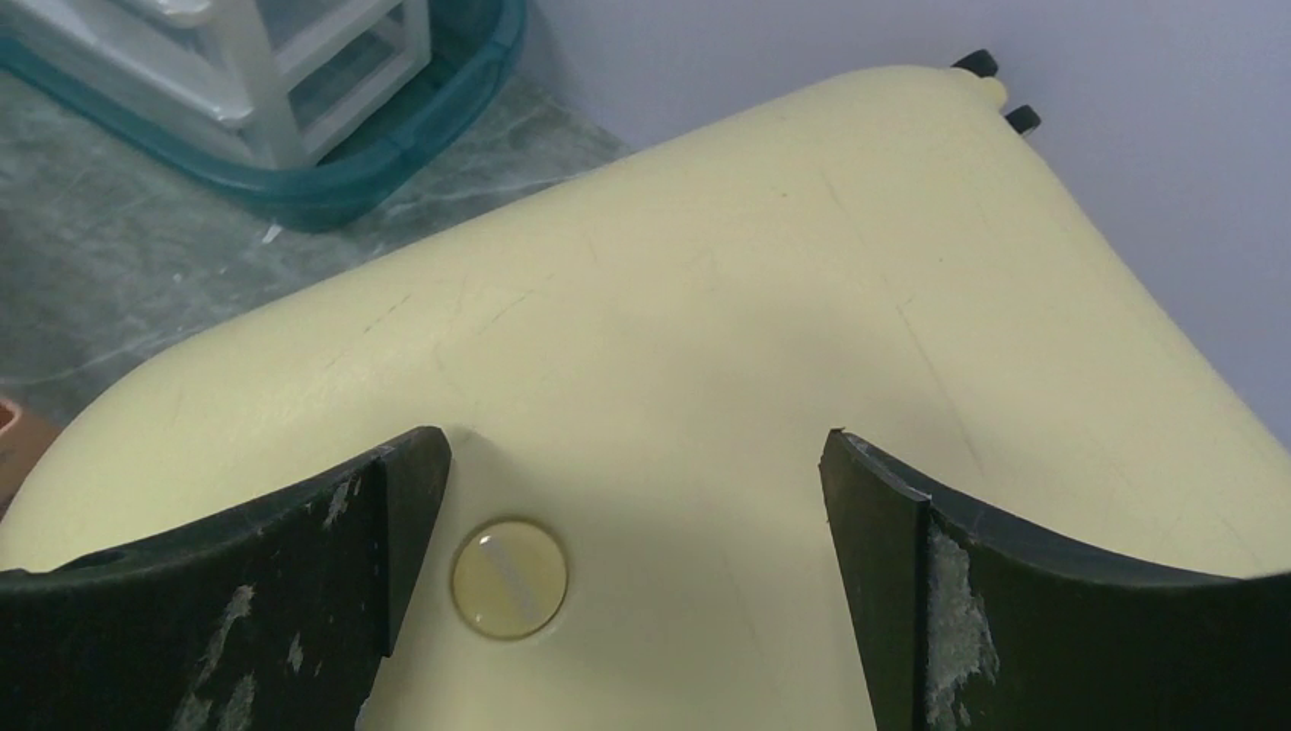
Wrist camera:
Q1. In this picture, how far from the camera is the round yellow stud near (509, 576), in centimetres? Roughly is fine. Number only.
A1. 15

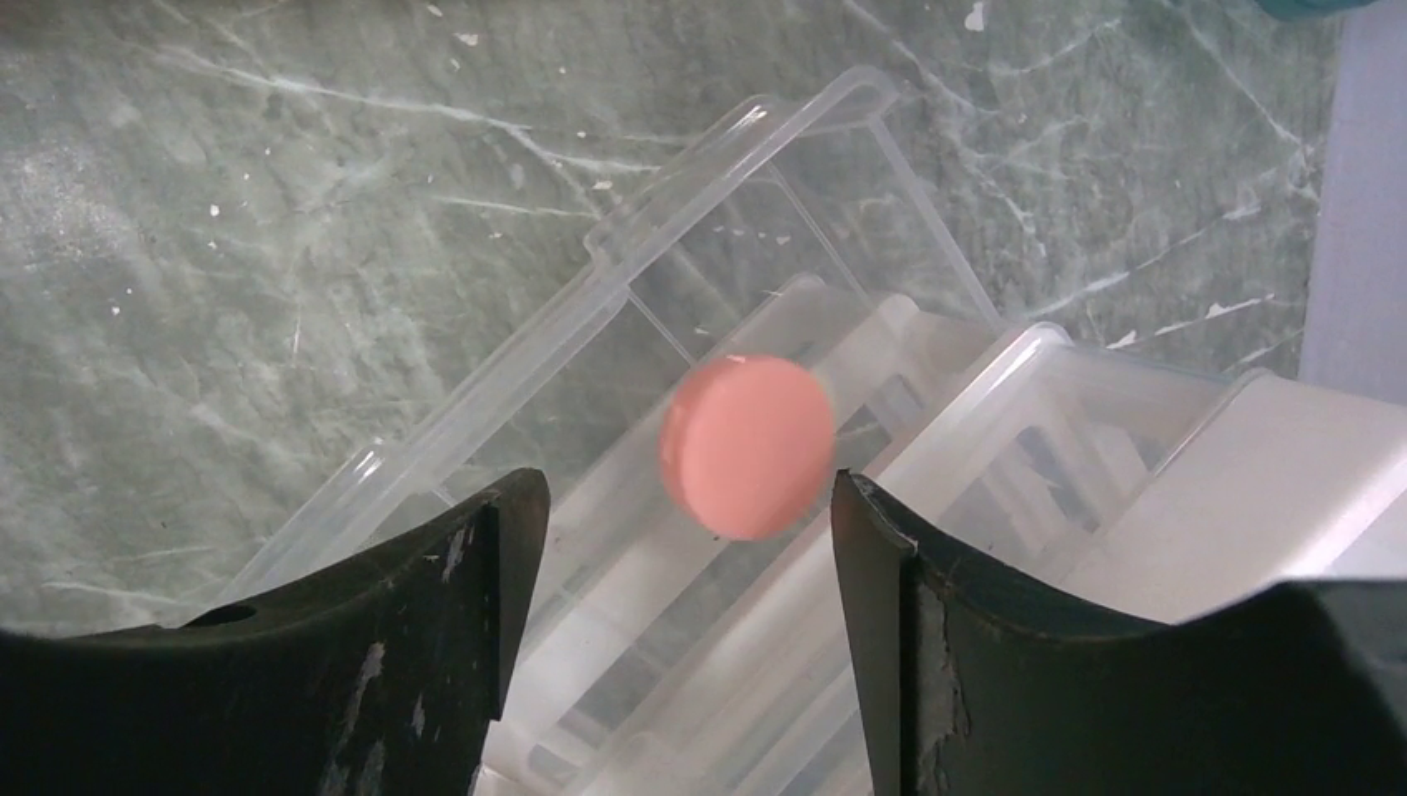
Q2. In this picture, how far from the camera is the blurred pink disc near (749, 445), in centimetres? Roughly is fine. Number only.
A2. 21

